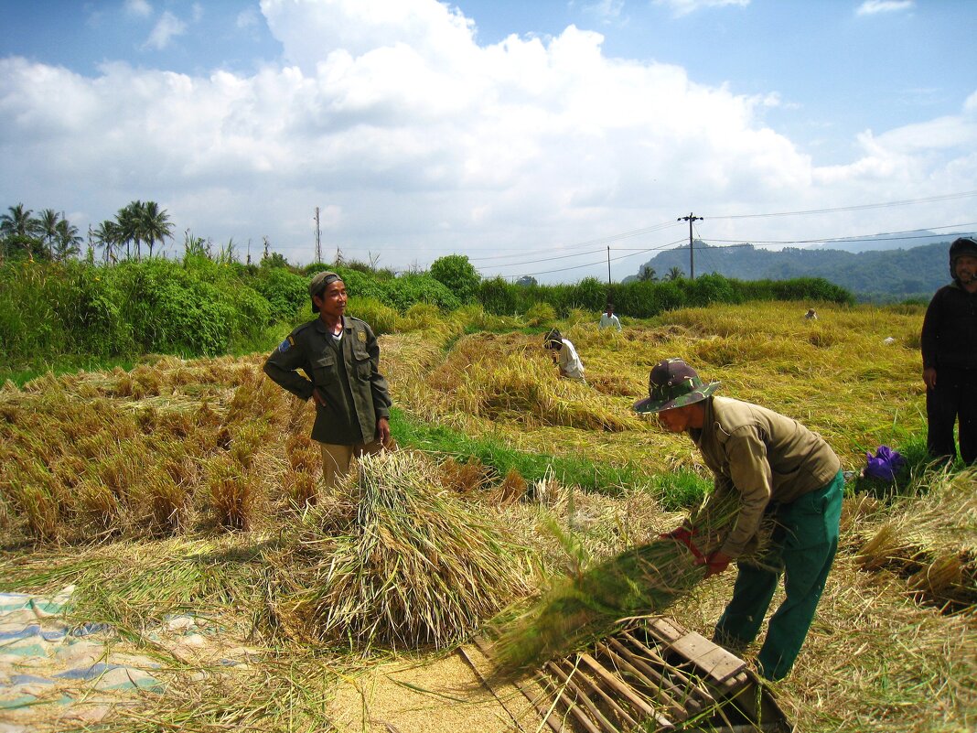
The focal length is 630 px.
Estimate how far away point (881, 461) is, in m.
4.543
